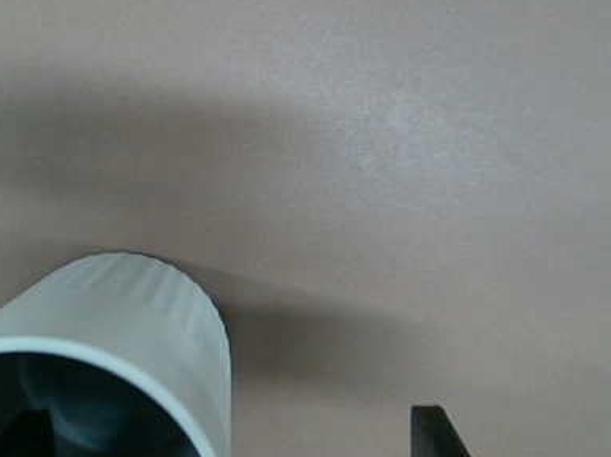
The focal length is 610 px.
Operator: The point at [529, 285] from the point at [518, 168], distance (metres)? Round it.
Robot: About 0.04 m apart.
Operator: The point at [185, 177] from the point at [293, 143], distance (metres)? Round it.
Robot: About 0.04 m apart.
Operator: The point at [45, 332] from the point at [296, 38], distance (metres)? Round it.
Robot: About 0.12 m apart.
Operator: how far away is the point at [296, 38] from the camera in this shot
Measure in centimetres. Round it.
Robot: Somewhere near 19 cm.
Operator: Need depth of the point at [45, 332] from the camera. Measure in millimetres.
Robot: That's 123 mm.
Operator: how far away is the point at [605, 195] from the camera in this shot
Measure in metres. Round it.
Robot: Depth: 0.21 m.
